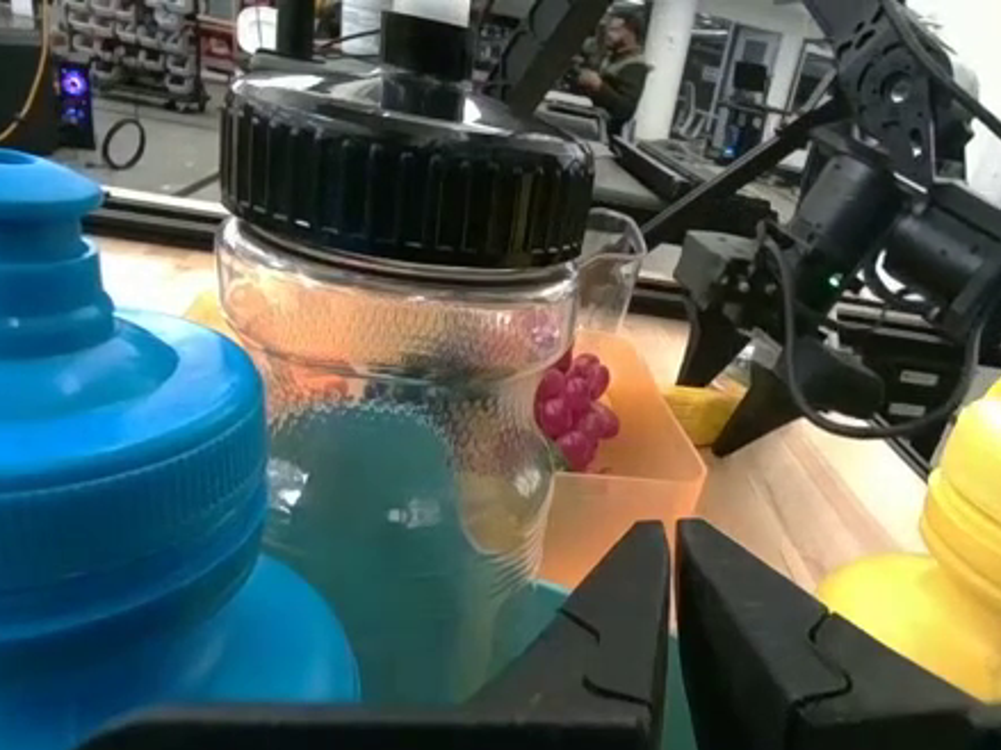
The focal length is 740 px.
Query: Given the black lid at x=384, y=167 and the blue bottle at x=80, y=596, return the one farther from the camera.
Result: The black lid
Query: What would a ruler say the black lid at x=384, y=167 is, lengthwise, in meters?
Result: 0.063 meters
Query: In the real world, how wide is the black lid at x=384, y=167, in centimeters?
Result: 3.2 centimeters
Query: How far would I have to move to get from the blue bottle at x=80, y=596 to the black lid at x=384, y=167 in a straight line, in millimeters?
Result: 71 millimeters
